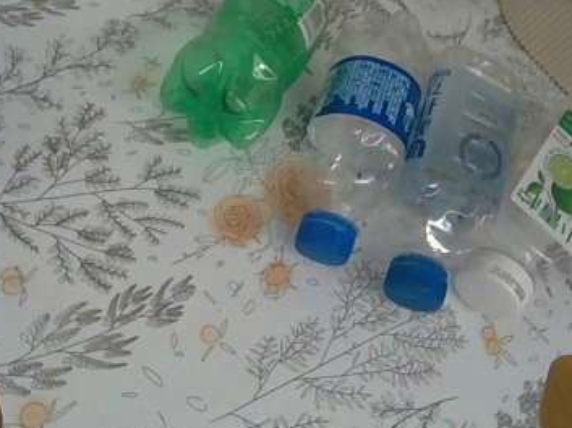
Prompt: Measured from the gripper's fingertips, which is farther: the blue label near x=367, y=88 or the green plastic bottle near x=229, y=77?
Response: The blue label

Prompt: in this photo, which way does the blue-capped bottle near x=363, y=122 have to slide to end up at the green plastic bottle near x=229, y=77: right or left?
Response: Left

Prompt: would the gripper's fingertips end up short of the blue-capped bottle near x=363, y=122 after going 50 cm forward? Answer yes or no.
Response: No

